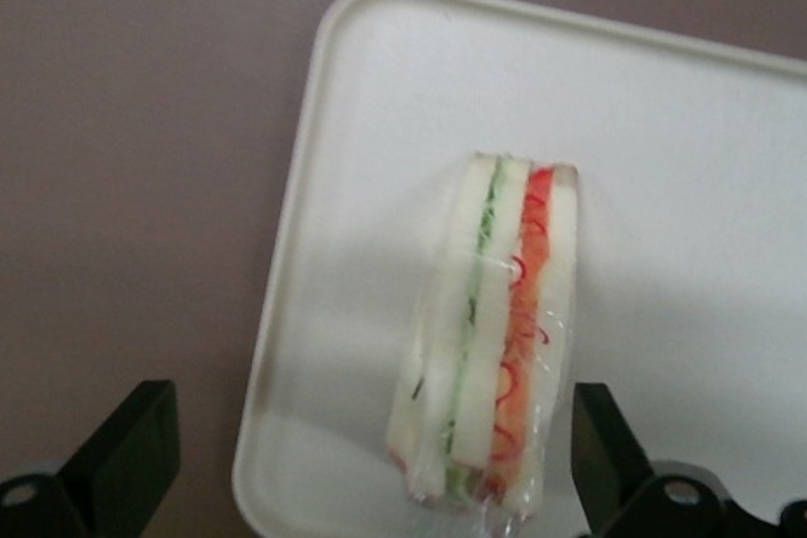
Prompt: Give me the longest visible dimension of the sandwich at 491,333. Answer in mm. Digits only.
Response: 137

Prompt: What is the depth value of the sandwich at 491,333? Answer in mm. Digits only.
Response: 251

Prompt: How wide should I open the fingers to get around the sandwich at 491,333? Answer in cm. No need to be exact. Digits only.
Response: 6

